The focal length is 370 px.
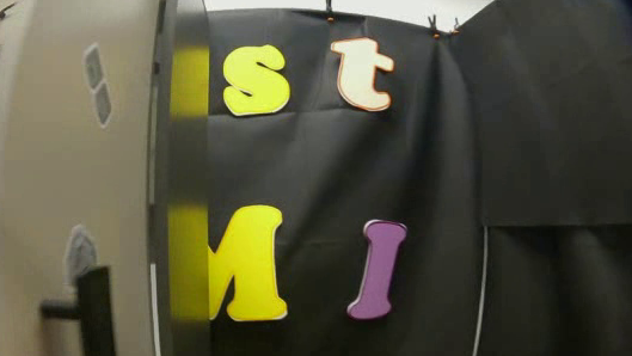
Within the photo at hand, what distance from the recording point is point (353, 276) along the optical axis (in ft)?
3.00

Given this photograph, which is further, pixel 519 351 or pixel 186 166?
pixel 519 351

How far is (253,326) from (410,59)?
1.05 metres

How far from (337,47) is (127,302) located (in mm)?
1013

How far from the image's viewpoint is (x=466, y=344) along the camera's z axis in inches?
36.87

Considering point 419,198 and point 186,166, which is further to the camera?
point 419,198

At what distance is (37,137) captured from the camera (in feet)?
0.48

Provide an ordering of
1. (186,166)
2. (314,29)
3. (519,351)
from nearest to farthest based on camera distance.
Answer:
1. (186,166)
2. (519,351)
3. (314,29)

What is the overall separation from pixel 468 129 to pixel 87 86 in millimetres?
1098

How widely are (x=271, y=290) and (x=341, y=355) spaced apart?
28.8 cm

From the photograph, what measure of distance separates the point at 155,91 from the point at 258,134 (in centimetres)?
56.8

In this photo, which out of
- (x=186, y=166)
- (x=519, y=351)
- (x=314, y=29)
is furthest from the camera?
(x=314, y=29)

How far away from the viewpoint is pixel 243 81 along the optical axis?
3.173 feet

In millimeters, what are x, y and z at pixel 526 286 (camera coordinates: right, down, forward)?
(605, 269, 823)

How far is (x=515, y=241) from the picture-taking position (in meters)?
0.90

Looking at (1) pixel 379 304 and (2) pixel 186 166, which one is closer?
(2) pixel 186 166

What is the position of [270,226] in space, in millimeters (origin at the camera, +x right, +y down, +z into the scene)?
(-113, 137, 891)

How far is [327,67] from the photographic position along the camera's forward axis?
1.03 m

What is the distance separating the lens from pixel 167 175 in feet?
1.18

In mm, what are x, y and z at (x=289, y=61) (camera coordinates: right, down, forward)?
(-54, -398, 1008)

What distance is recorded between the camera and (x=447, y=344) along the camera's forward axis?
930 mm

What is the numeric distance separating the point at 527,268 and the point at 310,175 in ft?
2.19

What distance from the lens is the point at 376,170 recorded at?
986mm
